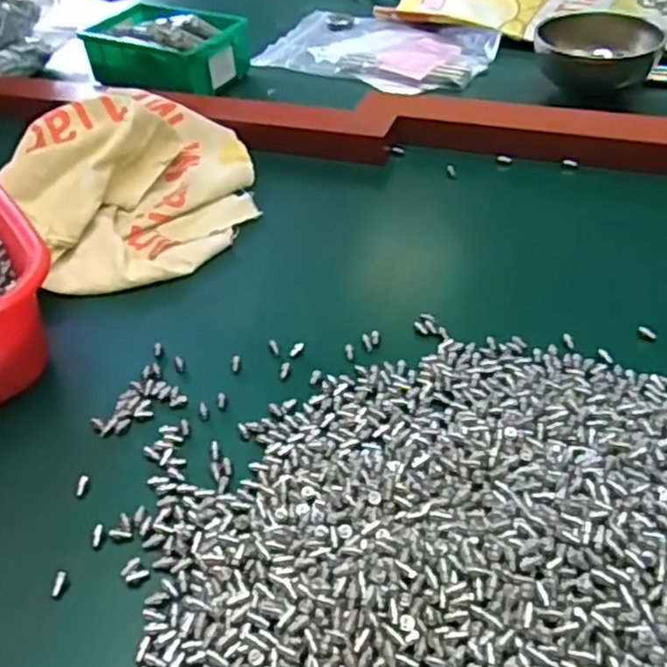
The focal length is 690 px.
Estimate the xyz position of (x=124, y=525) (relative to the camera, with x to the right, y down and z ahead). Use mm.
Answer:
(-97, 89, 320)

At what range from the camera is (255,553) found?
302 millimetres

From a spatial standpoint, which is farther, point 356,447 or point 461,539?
point 356,447

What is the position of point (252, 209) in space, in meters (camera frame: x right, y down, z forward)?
(-0.059, -0.092, 0.513)

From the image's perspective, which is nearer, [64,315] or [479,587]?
[479,587]

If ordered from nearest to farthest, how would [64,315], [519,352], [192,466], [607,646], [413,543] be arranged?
[607,646] < [413,543] < [192,466] < [519,352] < [64,315]

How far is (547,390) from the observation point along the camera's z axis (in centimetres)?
36.5

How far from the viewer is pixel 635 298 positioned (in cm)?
42.4

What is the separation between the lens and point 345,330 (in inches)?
16.25

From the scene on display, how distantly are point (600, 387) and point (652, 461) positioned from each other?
0.186 ft

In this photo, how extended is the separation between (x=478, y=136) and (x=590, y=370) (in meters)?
0.26

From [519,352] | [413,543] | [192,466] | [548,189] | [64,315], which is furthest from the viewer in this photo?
[548,189]

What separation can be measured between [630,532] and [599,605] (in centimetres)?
3.5

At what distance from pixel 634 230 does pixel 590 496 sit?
0.25 metres

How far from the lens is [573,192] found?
0.52 metres

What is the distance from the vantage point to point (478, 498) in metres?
0.31

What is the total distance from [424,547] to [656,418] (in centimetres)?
13.7

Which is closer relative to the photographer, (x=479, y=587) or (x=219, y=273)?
(x=479, y=587)

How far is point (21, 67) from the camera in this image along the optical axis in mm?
718

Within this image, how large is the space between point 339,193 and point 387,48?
0.843 ft

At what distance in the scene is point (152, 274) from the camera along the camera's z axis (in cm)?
46.1

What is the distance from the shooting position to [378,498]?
0.31 metres

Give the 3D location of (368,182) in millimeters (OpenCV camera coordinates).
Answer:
(28, -119, 548)
